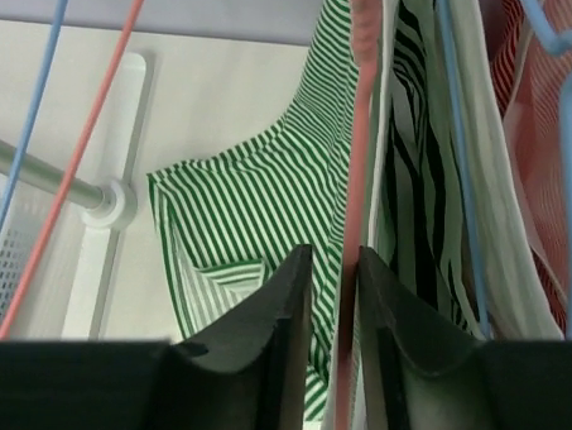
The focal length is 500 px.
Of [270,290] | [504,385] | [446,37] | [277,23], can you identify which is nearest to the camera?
[504,385]

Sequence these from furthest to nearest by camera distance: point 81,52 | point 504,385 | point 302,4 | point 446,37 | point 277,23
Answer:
point 81,52 > point 277,23 > point 302,4 > point 446,37 > point 504,385

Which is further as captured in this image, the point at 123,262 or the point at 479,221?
the point at 123,262

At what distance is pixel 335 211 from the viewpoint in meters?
0.515

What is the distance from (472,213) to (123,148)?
0.459m

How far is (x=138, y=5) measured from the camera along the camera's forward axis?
0.559m

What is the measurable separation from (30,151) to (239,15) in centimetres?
29.8

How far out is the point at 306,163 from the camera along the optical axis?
535 mm

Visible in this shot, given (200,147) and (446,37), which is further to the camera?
(200,147)

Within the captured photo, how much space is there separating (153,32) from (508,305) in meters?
0.567

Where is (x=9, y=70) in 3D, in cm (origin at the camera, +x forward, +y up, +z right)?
(65.0, 18.3, -34.8)

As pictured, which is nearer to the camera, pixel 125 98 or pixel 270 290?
pixel 270 290

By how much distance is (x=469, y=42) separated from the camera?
20.4 centimetres

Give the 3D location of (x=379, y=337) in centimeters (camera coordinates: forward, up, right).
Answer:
(8.3, -2.0, 1.6)

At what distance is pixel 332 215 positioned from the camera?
20.37 inches

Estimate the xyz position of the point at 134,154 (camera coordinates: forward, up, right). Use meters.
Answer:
(0.592, 0.070, -0.175)

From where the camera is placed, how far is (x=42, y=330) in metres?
0.570

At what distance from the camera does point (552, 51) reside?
0.113m

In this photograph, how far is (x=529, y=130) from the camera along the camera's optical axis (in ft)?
0.956

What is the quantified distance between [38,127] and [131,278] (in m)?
0.228

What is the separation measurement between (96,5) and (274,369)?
2.096 ft

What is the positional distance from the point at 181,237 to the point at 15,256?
16.2cm

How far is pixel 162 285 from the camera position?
0.557 metres
